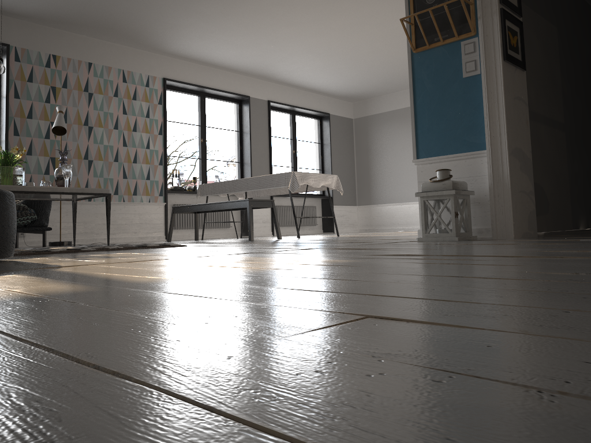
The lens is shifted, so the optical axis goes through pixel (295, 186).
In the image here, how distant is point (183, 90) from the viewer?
28.8 ft

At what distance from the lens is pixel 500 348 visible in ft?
1.42

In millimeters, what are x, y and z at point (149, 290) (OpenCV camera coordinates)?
(-278, 198, 975)

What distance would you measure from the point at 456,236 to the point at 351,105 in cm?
889

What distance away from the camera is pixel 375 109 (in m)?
11.4

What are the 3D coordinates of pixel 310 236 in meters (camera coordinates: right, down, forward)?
(0.23, 0.75, 7.72)

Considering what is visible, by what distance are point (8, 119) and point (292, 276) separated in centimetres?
663

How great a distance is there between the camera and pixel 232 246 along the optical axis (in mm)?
3778

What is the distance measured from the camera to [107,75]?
24.9ft

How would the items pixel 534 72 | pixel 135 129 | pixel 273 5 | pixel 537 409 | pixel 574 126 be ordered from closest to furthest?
pixel 537 409 < pixel 534 72 < pixel 574 126 < pixel 273 5 < pixel 135 129

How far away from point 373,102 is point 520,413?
1148 centimetres

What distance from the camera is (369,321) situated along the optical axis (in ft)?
1.92

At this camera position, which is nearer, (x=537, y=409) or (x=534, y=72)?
(x=537, y=409)

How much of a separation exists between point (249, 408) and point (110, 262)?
1.85 m

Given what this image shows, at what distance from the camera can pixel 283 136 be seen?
54.1m

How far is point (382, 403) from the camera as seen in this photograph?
306 mm

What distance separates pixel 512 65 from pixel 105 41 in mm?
6109

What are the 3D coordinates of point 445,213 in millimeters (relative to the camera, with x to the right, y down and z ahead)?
(973, 175, 3306)

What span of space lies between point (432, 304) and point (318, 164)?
1072 centimetres

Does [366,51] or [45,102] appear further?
[366,51]

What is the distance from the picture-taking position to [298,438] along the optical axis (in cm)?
26

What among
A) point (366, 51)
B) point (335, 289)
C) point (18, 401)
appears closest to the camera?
point (18, 401)

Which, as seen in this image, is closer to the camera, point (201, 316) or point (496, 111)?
point (201, 316)
